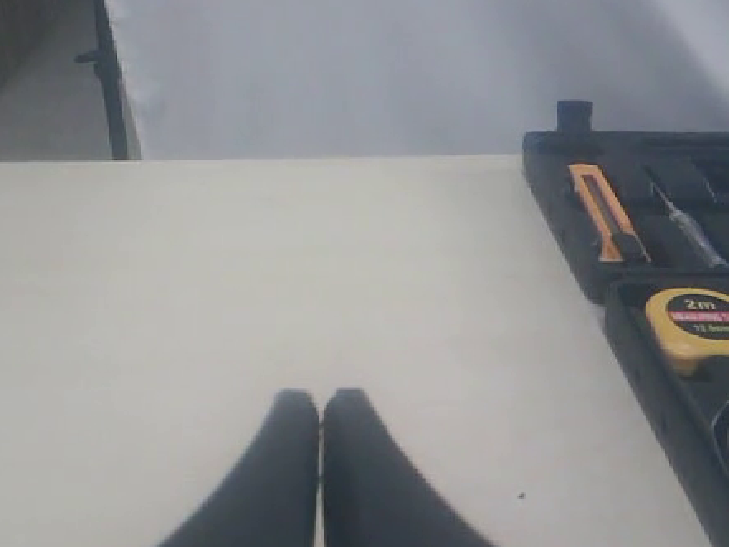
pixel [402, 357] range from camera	18.0 inches.
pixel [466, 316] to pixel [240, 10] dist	17.3 inches.
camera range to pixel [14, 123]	85.7 inches.
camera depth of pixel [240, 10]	30.6 inches.
